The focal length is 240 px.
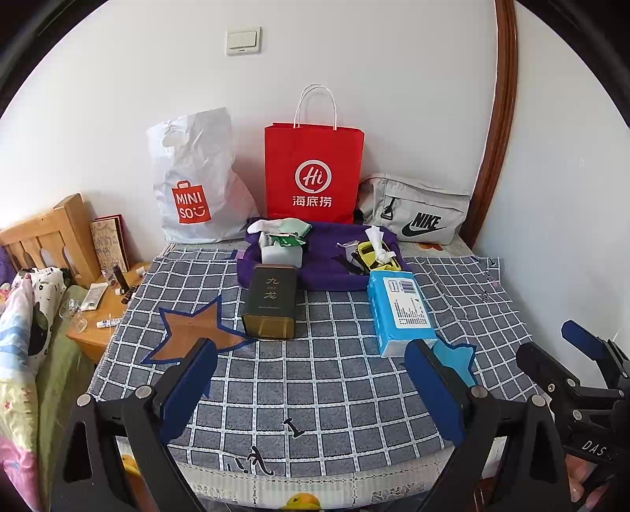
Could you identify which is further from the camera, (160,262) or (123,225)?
(123,225)

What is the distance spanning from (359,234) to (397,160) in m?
0.276

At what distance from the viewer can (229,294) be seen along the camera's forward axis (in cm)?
45.1

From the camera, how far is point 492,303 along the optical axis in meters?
0.469

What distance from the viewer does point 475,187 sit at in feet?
2.284

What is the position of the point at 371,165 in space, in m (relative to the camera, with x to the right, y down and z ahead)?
(0.179, -0.321, 0.650)

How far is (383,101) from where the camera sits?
52.5cm

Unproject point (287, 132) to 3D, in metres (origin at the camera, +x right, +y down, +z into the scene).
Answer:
(-0.052, -0.313, 0.471)

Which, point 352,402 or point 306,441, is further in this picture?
point 352,402

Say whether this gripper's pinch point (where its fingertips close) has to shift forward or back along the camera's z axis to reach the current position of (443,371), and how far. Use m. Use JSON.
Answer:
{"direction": "back", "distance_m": 0.051}

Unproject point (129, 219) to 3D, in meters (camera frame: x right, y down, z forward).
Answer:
(-0.646, -0.192, 0.669)

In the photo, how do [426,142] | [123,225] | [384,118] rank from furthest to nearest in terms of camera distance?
[123,225] > [426,142] > [384,118]

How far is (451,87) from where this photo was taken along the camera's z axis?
0.476 meters

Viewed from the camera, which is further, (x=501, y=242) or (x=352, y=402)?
(x=501, y=242)

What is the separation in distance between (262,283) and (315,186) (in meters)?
0.293

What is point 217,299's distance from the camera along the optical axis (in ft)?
1.443

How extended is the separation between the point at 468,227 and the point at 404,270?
0.521m

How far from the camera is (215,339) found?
1.219 feet

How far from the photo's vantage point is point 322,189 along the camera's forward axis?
1.853ft

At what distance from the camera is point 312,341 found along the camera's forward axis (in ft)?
1.268

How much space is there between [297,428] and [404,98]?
2.604 ft

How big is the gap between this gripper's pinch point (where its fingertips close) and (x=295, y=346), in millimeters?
261

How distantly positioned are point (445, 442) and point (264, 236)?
53.8 centimetres

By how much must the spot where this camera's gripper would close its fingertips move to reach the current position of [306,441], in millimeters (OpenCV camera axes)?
(-6, 183, 130)

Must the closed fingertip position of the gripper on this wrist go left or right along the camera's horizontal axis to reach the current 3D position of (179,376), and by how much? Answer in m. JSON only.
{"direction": "left", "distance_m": 0.050}

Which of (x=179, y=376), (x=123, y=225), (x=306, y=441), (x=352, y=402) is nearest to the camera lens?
(x=179, y=376)

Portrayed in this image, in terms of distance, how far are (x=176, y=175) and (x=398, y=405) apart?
1.934ft
